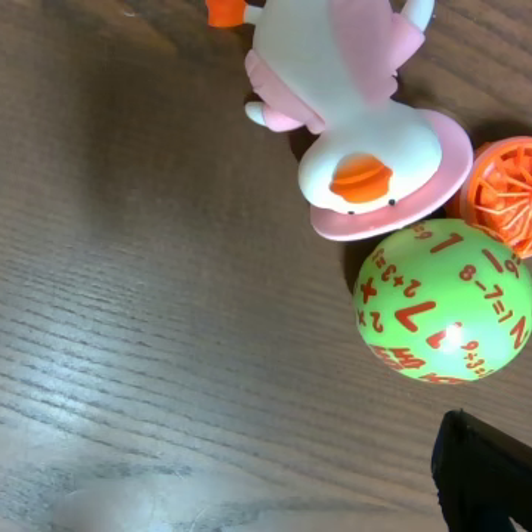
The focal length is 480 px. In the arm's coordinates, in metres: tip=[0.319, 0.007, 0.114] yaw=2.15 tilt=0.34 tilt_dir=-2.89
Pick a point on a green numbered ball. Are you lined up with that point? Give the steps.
Green numbered ball: at (442, 290)
Spot straight below the gripper: (164, 304)
Gap right in the picture ≈ 0.093 m
Gap up in the picture ≈ 0.017 m
Picture right, in the arm's axes = (cos(yaw), sin(yaw)) = (cos(2.15), sin(2.15)) = (-0.547, 0.837)
Picture up, in the arm's axes = (-sin(yaw), cos(yaw)) = (-0.837, -0.547)
Move = gap right × picture right + gap up × picture up = 0.093 × (-0.547, 0.837) + 0.017 × (-0.837, -0.547) = (-0.065, 0.069) m
New position = tip + move = (0.319, 0.007) + (-0.065, 0.069) = (0.254, 0.076) m
Distance to move = √((-0.065)² + 0.069²) = 0.095 m
Lined up (within 0.02 m)? 0.095 ≥ 0.02, so no
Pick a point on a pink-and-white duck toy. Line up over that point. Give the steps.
Pink-and-white duck toy: at (387, 160)
Spot straight below the gripper: (164, 304)
Gap right in the picture ≈ 0.076 m
Gap up in the picture ≈ 0.061 m
Picture right, in the arm's axes = (cos(yaw), sin(yaw)) = (cos(2.15), sin(2.15)) = (-0.547, 0.837)
Picture up, in the arm's axes = (-sin(yaw), cos(yaw)) = (-0.837, -0.547)
Move = gap right × picture right + gap up × picture up = 0.076 × (-0.547, 0.837) + 0.061 × (-0.837, -0.547) = (-0.093, 0.030) m
New position = tip + move = (0.319, 0.007) + (-0.093, 0.030) = (0.226, 0.037) m
Distance to move = √((-0.093)² + 0.030²) = 0.098 m
Lined up before the move (within 0.02 m)? 0.098 ≥ 0.02, so no
